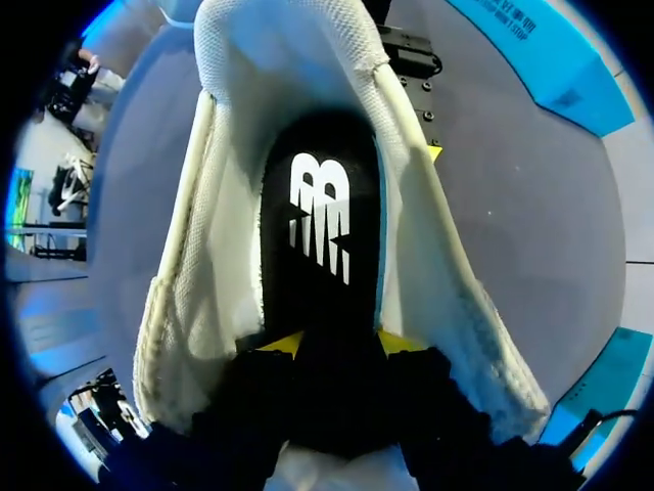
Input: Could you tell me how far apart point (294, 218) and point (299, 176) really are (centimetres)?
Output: ~2.0 cm.
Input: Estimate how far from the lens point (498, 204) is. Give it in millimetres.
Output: ~131 mm.
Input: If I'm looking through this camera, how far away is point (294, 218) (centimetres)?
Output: ~9.8 cm.
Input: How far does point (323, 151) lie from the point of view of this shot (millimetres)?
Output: ~94 mm.
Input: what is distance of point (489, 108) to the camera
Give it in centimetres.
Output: ~13.1 cm.
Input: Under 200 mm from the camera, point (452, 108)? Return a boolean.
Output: True
